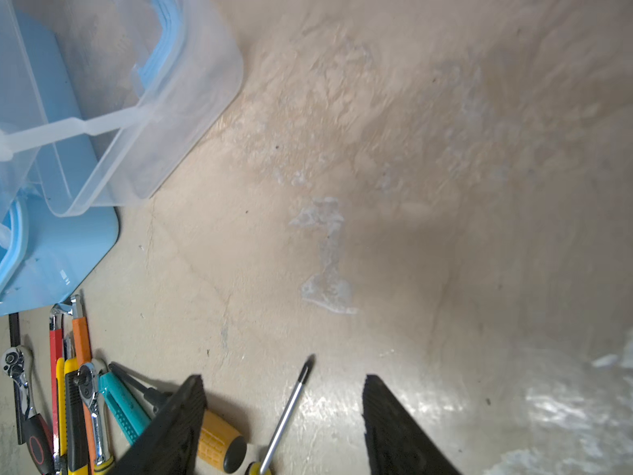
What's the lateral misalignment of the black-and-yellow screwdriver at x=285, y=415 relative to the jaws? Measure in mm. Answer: 3 mm right
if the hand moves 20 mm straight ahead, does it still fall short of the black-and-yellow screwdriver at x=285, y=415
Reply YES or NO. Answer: YES
